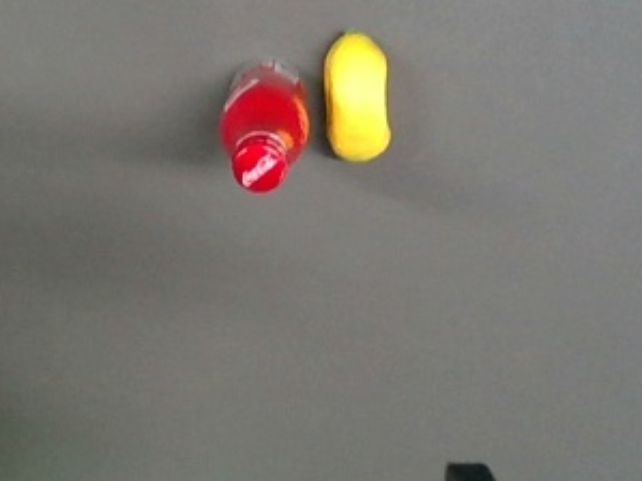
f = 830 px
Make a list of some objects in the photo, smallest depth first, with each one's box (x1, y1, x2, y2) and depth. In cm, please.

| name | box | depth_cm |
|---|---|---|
| red ketchup bottle | [221, 60, 309, 193] | 44.5 |
| yellow sponge | [324, 32, 391, 161] | 52.5 |

